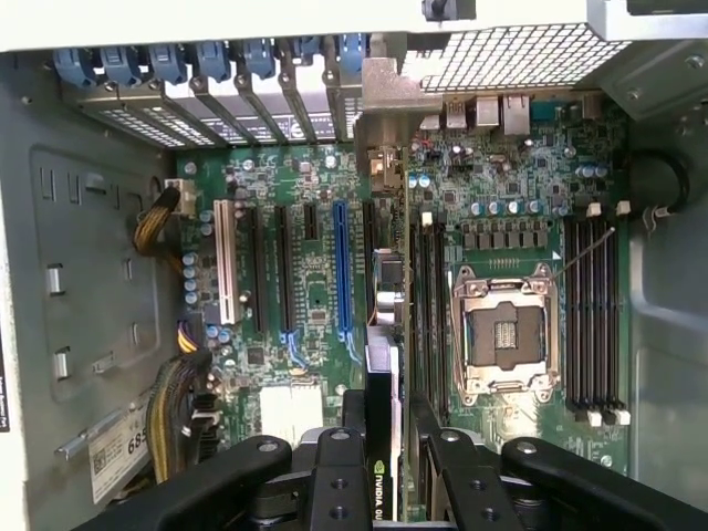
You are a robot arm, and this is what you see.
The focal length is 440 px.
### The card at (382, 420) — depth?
13.6 centimetres

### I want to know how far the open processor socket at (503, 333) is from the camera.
31.4 centimetres

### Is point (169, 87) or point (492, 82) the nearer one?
point (169, 87)

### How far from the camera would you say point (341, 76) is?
19.7 centimetres

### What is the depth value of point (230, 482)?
9.3 centimetres

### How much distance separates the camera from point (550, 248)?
31.1 centimetres

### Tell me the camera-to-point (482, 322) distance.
31.2 centimetres

